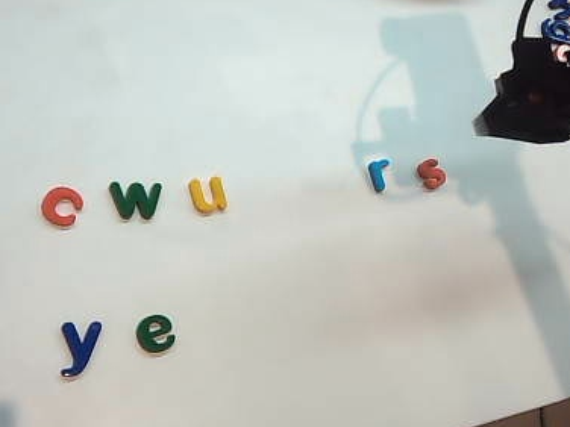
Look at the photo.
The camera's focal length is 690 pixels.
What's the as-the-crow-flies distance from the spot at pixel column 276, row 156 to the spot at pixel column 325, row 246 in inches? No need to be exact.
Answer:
3
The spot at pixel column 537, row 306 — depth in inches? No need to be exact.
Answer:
22
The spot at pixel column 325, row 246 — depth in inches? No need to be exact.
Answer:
20
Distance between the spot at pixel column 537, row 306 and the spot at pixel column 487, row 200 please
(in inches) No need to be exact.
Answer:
4
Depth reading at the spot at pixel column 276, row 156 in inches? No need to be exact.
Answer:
20
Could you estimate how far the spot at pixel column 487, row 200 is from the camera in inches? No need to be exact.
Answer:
22
